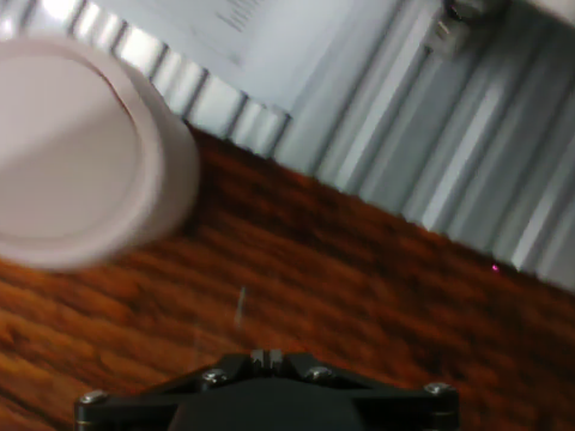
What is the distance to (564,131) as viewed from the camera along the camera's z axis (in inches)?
17.50

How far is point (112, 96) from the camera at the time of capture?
0.282 m

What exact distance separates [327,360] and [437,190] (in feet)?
0.541

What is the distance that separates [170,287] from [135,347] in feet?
0.185

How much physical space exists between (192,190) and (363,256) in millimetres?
148

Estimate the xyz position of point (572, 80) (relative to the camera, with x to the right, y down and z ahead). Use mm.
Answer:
(231, -109, 444)

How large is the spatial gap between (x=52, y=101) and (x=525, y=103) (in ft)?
1.172

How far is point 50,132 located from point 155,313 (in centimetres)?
20.4

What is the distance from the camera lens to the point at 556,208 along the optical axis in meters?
0.444

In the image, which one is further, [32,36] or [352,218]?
[352,218]

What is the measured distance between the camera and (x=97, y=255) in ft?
0.999

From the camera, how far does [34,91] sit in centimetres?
27.9

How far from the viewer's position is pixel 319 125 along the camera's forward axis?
0.444 metres

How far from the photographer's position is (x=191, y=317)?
1.455 feet

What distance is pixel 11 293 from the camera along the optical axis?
444 mm

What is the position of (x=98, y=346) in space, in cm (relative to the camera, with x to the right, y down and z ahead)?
(-15.5, 10.7, 44.3)

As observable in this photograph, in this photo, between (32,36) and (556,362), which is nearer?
(32,36)

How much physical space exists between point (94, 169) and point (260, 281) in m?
0.190

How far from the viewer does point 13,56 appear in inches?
10.93

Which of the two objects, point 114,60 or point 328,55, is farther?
point 328,55

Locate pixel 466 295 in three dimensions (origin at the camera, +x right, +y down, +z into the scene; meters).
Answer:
(0.145, 0.064, 0.443)
